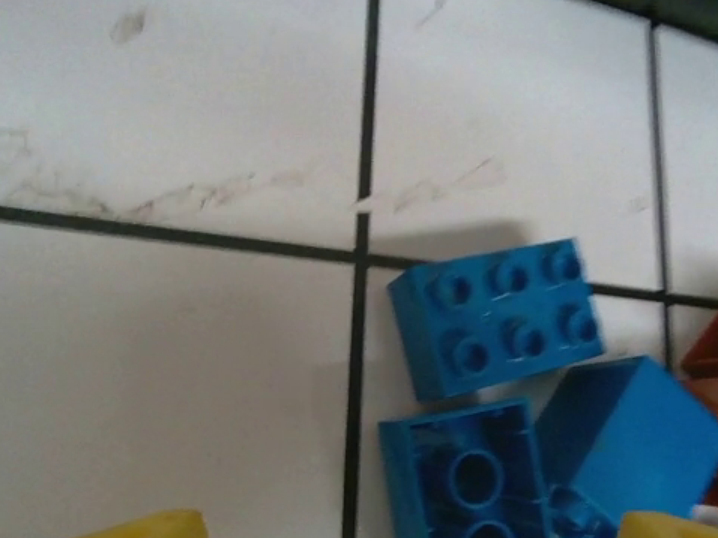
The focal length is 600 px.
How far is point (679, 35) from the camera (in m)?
0.209
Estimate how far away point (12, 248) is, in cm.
13.0
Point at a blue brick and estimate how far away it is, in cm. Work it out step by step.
Pixel: (491, 319)
Edge pixels: (403, 339), (589, 292)
Span in the image = √((589 − 403)² + (339 − 292)²) = 192 px
Physical span ≈ 5.0 cm
Depth = focal length × physical span / span in the image = 600 × 5.0 / 192 = 15.6 cm
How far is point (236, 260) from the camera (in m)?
0.146
